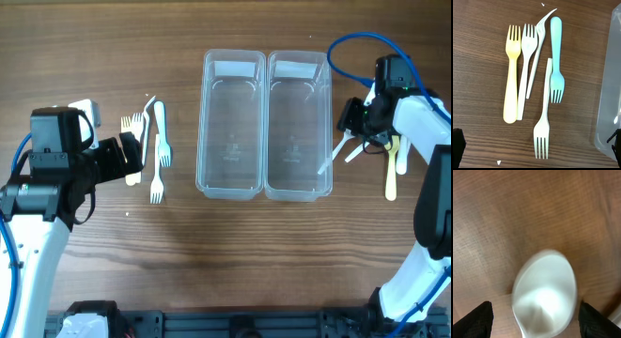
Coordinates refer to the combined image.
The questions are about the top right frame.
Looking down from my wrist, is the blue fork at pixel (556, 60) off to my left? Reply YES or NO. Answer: NO.
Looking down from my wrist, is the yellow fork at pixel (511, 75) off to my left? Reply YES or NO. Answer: YES.
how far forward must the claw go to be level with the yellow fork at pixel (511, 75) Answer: 0.167 meters.
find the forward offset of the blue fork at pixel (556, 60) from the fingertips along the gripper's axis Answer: 0.202 meters.
